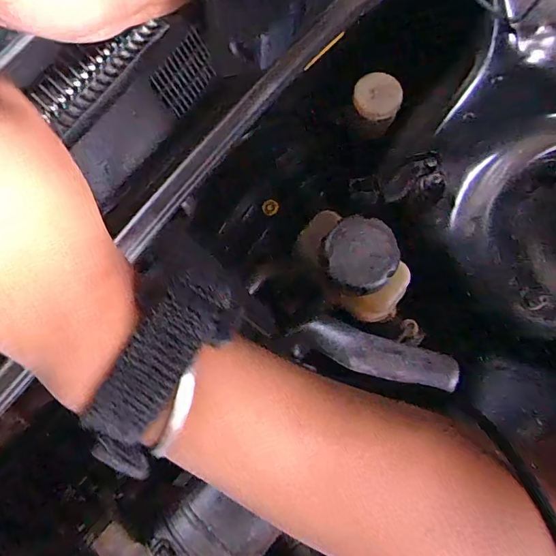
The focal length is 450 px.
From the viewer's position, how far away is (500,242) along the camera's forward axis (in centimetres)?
37.6

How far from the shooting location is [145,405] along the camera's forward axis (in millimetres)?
140

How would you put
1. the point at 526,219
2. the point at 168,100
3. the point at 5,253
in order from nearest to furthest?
the point at 5,253, the point at 168,100, the point at 526,219

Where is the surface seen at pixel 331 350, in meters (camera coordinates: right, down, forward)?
(0.040, 0.055, 0.343)

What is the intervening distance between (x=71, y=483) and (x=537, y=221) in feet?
1.585

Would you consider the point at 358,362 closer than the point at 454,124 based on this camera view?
Yes

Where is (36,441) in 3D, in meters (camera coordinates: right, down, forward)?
(-0.267, 0.180, 0.501)

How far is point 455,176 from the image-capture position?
417 mm

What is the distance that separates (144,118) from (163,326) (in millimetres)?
232

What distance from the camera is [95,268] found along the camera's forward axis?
5.53 inches

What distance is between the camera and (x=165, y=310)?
14.2cm

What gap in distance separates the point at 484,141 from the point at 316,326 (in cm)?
23.5

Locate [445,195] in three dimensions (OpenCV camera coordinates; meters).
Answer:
(0.153, -0.075, 0.414)

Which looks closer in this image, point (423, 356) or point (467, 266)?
point (423, 356)

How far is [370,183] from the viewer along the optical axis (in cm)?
43.9

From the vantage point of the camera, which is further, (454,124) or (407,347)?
(454,124)

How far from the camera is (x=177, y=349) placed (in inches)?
5.55

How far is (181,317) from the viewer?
143 mm

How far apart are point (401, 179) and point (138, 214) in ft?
0.826

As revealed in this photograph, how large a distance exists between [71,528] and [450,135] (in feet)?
1.616

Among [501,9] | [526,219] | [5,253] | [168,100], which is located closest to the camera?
[5,253]

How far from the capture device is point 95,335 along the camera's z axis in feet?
0.458

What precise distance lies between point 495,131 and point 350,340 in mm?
243
